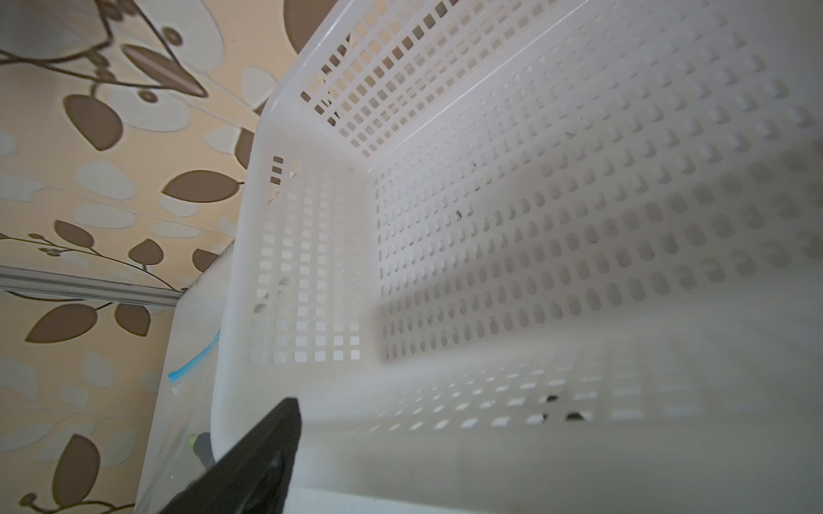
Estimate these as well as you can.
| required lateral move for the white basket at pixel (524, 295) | right |
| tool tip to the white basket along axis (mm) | 82 |
